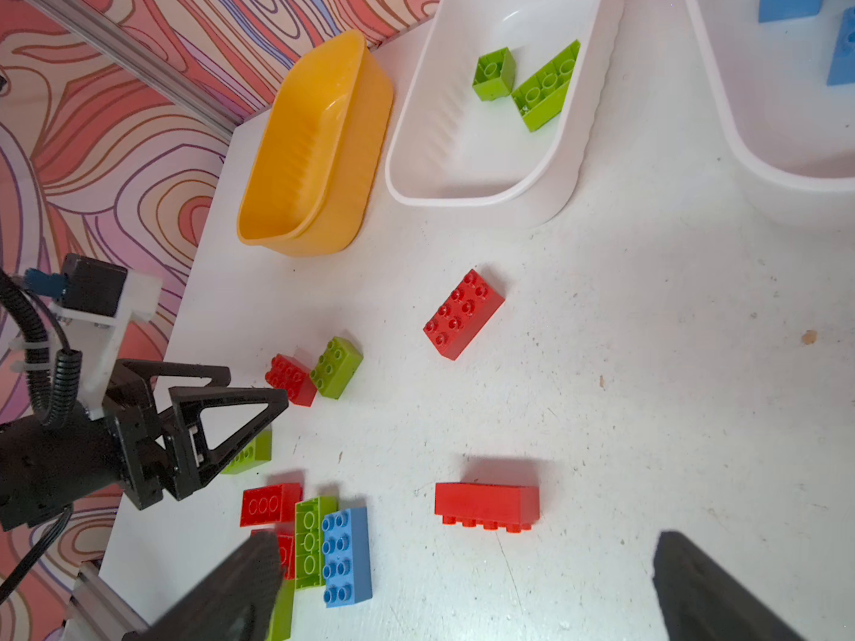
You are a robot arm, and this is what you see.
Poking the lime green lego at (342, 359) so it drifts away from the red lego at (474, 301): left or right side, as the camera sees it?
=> right
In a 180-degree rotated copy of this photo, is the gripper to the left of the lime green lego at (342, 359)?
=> yes
